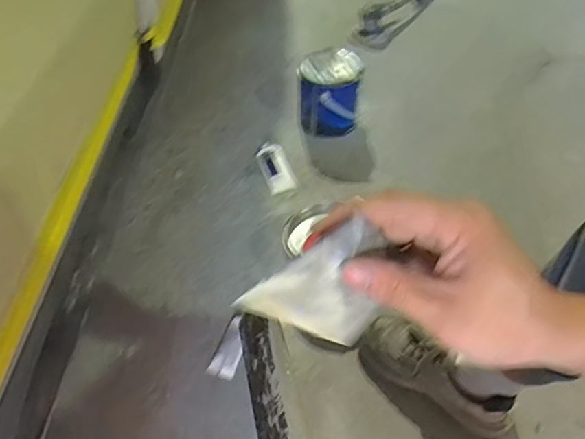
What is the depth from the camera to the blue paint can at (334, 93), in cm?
117.6
